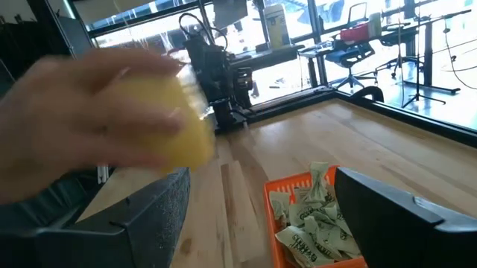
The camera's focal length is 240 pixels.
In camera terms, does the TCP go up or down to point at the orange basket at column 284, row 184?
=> down
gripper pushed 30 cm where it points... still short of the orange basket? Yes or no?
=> no
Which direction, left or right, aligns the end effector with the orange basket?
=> right
